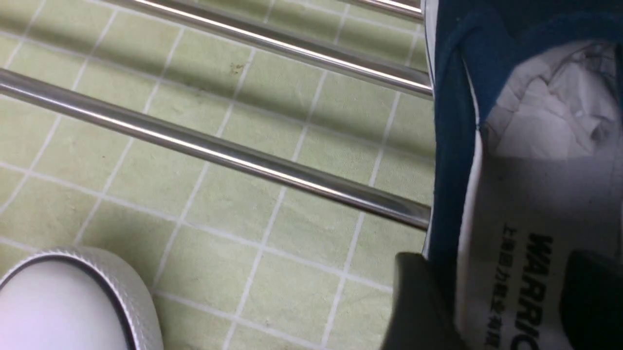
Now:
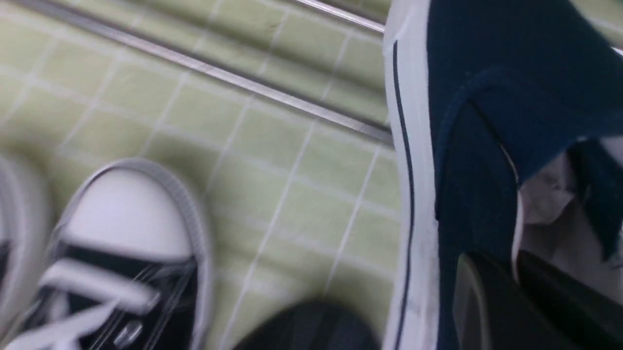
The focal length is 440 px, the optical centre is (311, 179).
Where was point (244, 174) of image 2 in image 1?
[204, 248]
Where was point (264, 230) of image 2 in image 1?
[229, 318]
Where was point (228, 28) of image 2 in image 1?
[183, 74]
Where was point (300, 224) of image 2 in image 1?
[274, 308]
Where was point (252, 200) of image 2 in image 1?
[214, 280]
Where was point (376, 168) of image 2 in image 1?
[365, 231]
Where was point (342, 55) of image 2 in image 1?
[318, 95]
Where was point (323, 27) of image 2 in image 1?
[294, 65]
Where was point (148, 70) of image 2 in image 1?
[91, 129]
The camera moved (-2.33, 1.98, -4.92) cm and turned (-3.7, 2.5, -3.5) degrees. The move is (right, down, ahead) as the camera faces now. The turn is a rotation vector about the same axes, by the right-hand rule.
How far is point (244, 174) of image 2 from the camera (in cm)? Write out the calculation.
Match in image 1: (204, 248)
Lens distortion: small
Without the rotation = (204, 248) rotated by (3.7, -2.5, 3.5) degrees = (181, 213)
Shift in x = 181 - 244 = -63 px
Pixels from centre = 181 - 311 = -130 px
Depth = (focal length * move right - pixels from centre * move ahead) / shift = (440 * (-2.33) - (-130) * (-4.92)) / (-63) = (-1025.2 - 639.6) / (-63) = -1664.8 / (-63) = 26.4 cm
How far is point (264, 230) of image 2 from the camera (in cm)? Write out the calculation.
Match in image 1: (229, 318)
Lens distortion: small
Without the rotation = (229, 318) rotated by (3.7, -2.5, 3.5) degrees = (203, 283)
Shift in x = 203 - 264 = -61 px
Pixels from centre = 203 - 311 = -108 px
Depth = (focal length * move right - pixels from centre * move ahead) / shift = (440 * (-2.33) - (-108) * (-4.92)) / (-61) = (-1025.2 - 531.36) / (-61) = -1556.56 / (-61) = 25.5 cm
